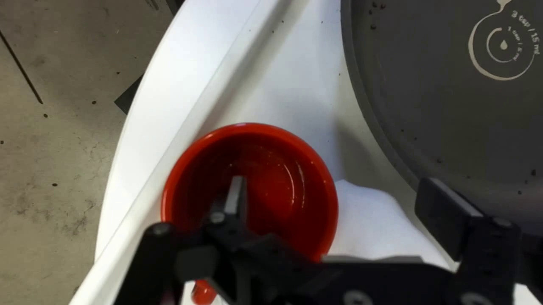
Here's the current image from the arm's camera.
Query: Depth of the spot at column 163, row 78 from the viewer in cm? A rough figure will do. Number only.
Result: 24
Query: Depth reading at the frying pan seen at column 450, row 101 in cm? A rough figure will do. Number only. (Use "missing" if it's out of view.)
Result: 25
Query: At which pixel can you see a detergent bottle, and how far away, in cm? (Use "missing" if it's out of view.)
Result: missing
